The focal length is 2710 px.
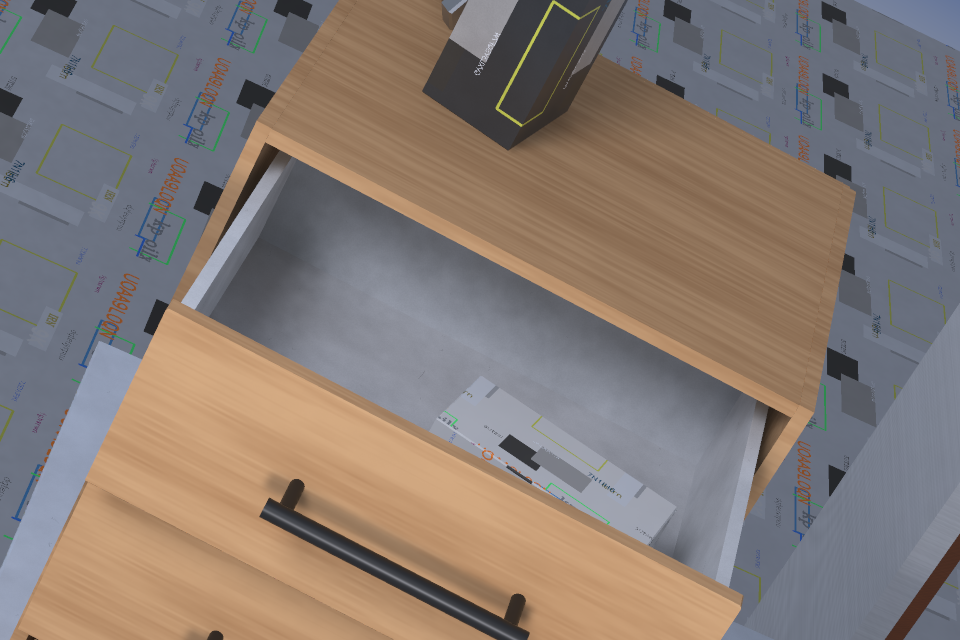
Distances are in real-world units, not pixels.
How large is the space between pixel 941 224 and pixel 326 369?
13.287ft

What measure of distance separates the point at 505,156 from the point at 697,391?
189 millimetres

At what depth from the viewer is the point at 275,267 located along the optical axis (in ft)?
5.40

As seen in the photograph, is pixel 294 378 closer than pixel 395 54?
Yes

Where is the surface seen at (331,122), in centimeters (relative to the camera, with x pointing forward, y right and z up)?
(154.5, -8.5, 11.3)

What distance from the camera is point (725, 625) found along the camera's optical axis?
1.37m

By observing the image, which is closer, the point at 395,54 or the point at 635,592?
the point at 635,592

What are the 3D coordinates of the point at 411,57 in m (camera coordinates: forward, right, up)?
(1.653, -0.042, 0.160)

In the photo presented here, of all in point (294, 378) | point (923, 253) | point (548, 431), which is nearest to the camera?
point (294, 378)

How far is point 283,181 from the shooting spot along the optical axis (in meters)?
1.61

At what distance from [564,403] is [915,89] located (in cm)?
446.0

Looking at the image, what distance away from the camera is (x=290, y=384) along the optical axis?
4.437ft

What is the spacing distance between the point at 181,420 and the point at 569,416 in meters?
0.35

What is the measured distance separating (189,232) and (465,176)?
2.72 meters

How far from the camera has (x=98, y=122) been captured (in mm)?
4382

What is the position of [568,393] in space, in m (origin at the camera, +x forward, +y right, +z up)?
(1.671, 0.055, -0.045)

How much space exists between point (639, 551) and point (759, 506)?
9.867 ft

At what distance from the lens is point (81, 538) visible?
57.29 inches

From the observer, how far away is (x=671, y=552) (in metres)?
1.59

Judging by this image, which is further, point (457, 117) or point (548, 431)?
point (457, 117)

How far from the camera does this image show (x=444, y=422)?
4.797 feet

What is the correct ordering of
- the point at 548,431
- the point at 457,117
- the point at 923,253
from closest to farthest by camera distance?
the point at 548,431, the point at 457,117, the point at 923,253

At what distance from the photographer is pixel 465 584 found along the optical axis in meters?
1.39
